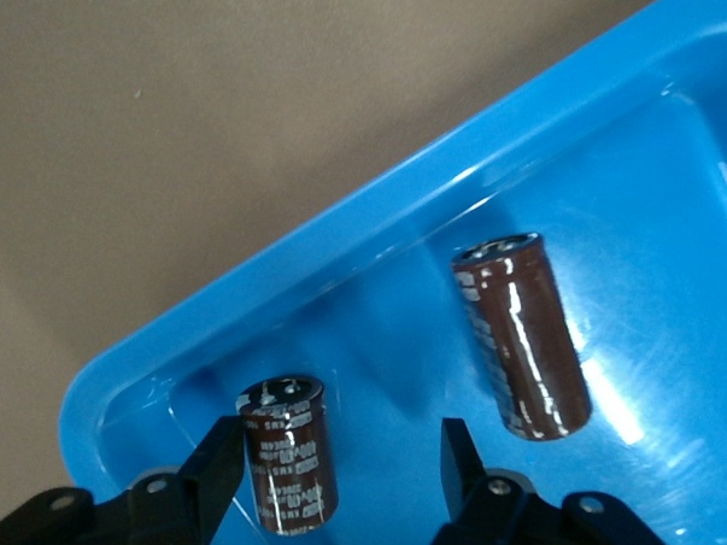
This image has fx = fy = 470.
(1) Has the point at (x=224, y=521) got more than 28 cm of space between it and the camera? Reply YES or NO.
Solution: NO
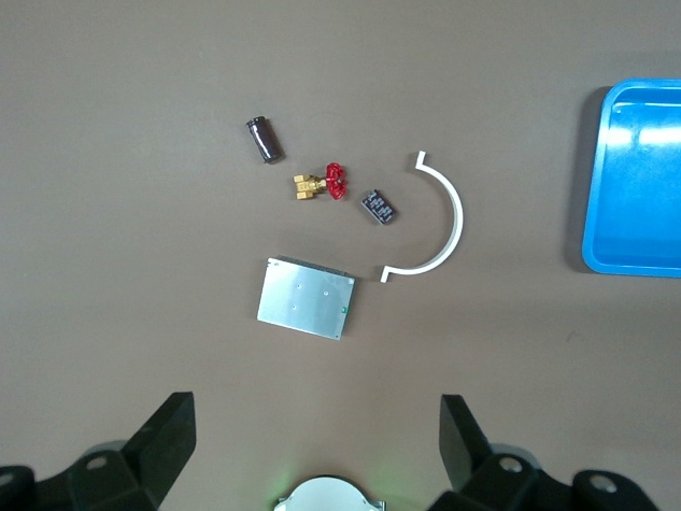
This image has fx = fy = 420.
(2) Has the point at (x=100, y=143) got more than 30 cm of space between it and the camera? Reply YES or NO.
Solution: YES
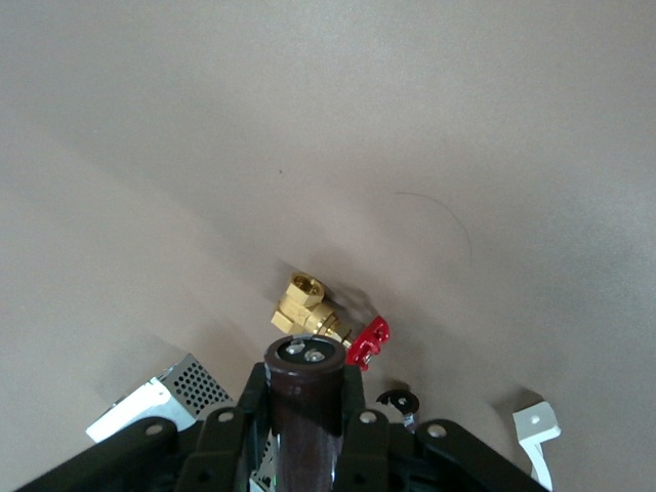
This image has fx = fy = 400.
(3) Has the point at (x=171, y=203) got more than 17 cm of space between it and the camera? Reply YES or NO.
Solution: YES
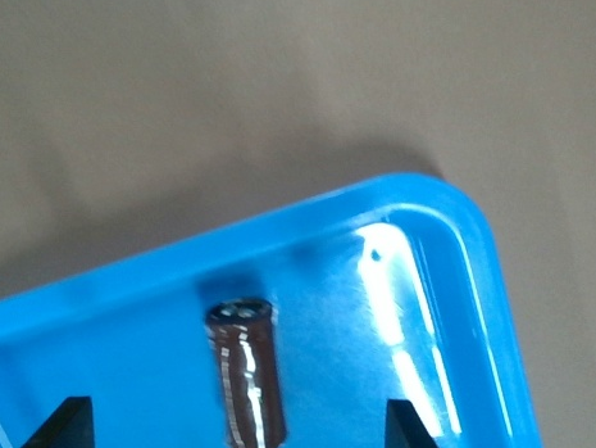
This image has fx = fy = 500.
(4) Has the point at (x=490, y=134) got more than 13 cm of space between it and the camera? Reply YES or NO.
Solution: YES
